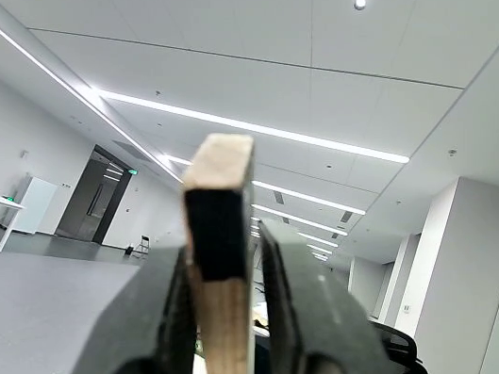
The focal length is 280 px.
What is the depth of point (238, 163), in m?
0.066
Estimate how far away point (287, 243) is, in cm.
7.9
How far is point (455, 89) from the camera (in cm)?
195.0
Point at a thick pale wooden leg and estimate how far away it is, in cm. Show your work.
Position in the image: (218, 175)
Edges: (191, 282), (250, 282)
Size in the image = 250 - 191 = 59 px
Physical size: about 1.4 cm
Distance = focal length * physical size / size in the image = 280 * 1.4 / 59 = 6.6 cm
